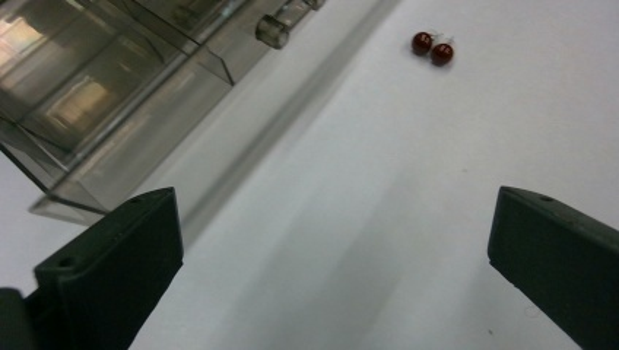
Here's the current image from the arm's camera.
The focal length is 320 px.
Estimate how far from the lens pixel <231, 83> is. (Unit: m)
0.182
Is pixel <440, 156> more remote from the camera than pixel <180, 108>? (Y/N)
N
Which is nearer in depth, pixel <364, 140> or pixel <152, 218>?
pixel <152, 218>
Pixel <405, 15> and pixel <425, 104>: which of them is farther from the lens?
pixel <405, 15>
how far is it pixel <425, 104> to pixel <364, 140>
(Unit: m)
0.038
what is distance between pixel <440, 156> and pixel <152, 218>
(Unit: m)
0.128
